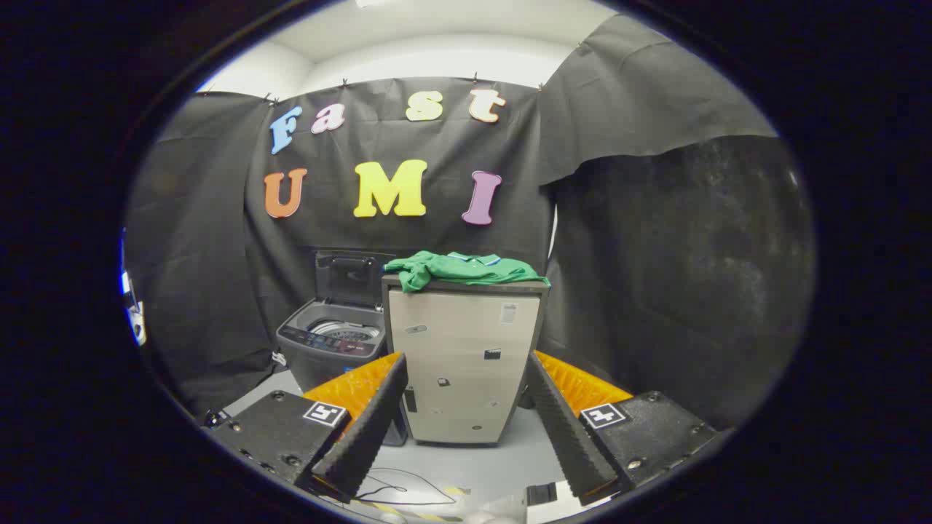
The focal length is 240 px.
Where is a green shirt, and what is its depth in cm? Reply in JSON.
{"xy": [466, 270], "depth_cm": 54.2}
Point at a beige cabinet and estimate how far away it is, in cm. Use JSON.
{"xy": [462, 364], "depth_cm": 57.7}
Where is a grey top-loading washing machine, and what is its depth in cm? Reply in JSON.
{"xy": [331, 349], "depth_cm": 53.3}
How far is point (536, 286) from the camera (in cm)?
52.7
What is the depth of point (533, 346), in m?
0.572
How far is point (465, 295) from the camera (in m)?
0.521
